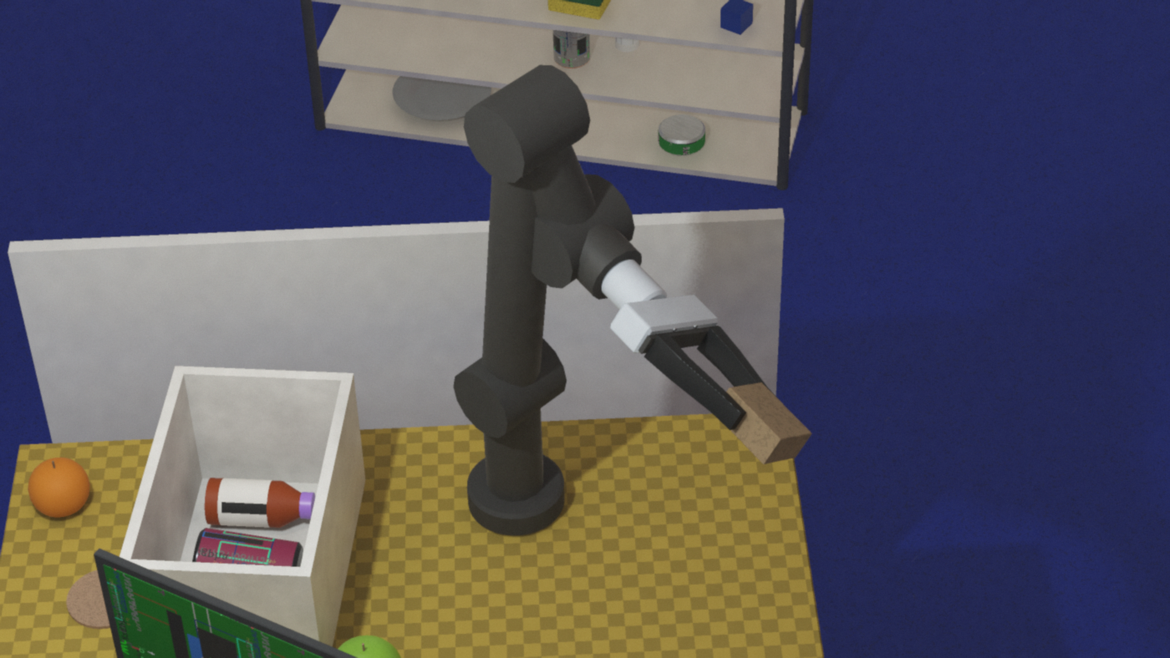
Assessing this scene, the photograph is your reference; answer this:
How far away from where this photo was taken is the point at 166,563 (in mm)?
2519

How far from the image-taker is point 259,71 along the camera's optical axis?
4670mm

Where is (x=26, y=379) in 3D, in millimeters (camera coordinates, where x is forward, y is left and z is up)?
(4056, 920, -83)

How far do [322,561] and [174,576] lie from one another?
0.508ft

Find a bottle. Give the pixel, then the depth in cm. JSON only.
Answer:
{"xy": [255, 503], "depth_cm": 274.6}

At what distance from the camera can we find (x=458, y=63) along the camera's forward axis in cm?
442.1

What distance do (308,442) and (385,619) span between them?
0.235m

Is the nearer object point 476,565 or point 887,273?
point 476,565

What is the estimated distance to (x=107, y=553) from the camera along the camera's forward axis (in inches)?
82.06

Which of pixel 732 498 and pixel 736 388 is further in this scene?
pixel 732 498

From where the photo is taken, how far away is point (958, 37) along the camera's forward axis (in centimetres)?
471.0

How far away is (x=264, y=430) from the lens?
277.8cm

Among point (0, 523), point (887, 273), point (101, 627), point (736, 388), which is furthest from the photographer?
point (887, 273)

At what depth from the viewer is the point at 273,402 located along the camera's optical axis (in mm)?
2747

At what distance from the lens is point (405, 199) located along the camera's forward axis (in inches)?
172.52

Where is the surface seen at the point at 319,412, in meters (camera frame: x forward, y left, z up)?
(2.751, 0.296, -0.093)

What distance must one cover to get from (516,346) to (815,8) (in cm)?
234.8

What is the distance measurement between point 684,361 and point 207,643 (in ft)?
1.813
